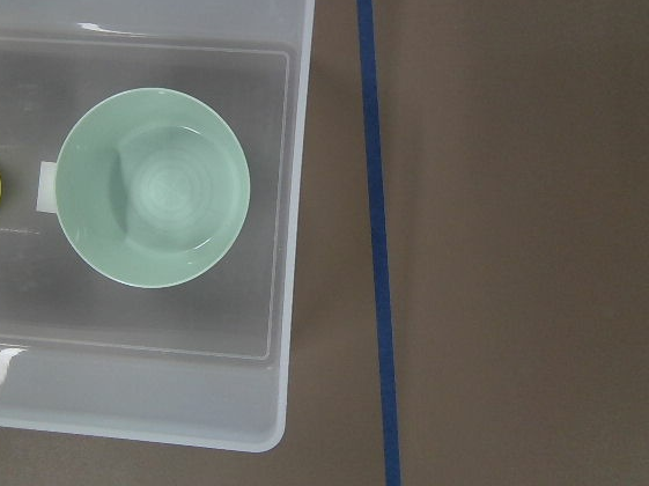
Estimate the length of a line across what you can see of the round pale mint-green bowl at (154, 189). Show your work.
Physical size ≈ 12.2 cm
Edges: (81, 258), (222, 118)
Size in the image = √((222 - 81)² + (258 - 118)²) = 199 px
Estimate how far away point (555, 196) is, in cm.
35.3
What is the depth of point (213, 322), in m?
0.37
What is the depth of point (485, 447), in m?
0.36
